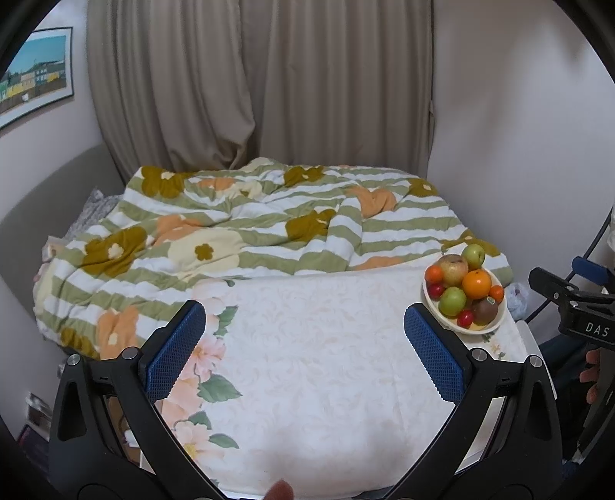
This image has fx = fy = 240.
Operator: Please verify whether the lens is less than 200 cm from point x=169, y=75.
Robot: yes
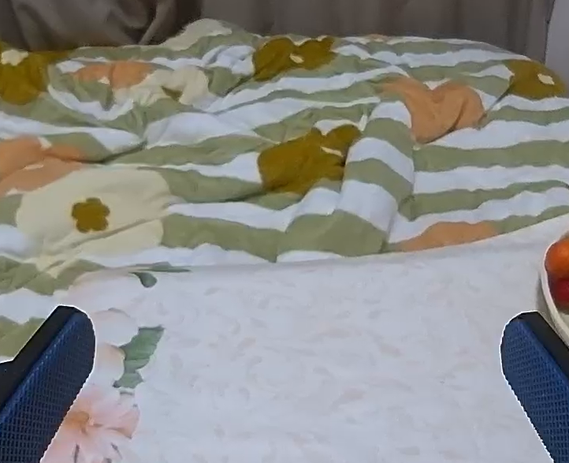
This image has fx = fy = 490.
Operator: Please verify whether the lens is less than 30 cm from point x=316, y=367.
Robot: no
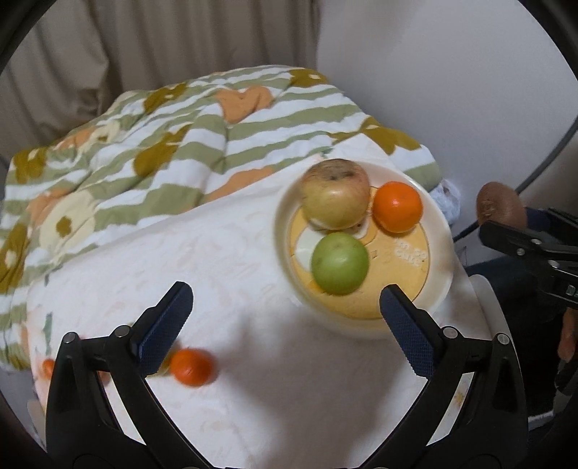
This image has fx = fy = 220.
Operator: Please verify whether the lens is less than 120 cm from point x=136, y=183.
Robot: yes
